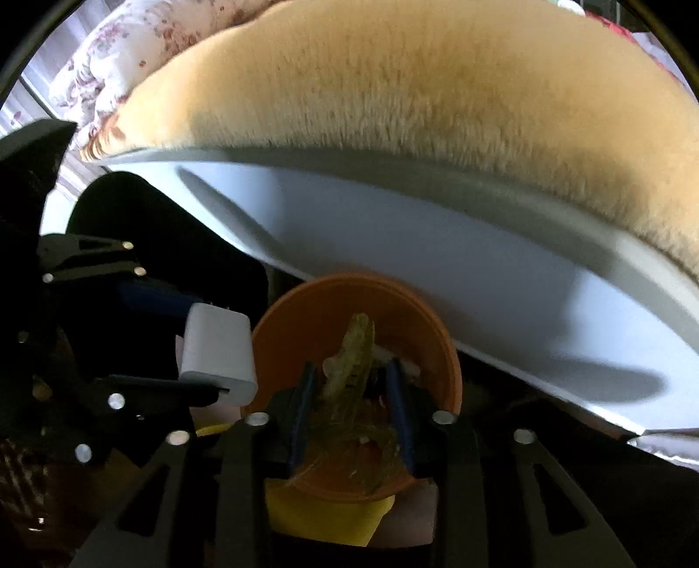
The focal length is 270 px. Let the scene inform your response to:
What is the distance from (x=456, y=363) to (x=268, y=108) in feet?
0.776

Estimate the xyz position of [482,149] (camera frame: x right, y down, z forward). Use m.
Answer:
(0.038, -0.044, 0.062)

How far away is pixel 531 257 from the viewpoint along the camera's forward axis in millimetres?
129

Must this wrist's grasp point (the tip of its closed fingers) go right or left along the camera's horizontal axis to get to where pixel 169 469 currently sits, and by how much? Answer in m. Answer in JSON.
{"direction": "left", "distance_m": 0.049}

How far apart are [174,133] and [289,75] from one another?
11.0 centimetres

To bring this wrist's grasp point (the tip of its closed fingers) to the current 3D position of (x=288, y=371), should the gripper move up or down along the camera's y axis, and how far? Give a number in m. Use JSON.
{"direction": "down", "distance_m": 0.059}

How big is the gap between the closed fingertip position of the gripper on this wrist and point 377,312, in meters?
0.212

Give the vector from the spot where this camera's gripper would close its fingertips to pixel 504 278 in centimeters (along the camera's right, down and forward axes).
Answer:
(10.6, -5.3, 3.7)

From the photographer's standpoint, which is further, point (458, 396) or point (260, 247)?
point (260, 247)

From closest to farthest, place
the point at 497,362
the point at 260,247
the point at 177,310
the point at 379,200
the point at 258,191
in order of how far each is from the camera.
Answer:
1. the point at 177,310
2. the point at 379,200
3. the point at 258,191
4. the point at 497,362
5. the point at 260,247

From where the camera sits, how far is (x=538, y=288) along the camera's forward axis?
0.491 feet

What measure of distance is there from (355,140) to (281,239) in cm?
28.7

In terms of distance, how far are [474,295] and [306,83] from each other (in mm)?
203

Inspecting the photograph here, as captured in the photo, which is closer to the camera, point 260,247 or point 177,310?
point 177,310

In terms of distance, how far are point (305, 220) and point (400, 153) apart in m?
0.191

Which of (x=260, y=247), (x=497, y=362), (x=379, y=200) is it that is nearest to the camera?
(x=379, y=200)

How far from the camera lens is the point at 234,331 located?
0.126 metres

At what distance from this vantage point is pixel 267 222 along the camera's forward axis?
31.6 cm

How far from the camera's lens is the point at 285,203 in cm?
24.5

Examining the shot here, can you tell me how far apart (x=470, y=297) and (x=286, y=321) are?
0.202 meters

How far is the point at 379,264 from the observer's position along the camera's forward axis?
26.6 centimetres

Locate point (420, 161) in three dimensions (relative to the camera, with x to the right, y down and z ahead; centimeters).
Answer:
(2.4, -4.9, 8.2)

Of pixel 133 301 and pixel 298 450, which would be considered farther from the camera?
pixel 133 301

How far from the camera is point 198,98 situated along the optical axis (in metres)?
0.096

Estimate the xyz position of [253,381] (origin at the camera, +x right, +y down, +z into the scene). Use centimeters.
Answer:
(-4.4, 3.5, 11.1)

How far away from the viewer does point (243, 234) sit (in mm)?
422

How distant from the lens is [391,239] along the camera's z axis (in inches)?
8.18
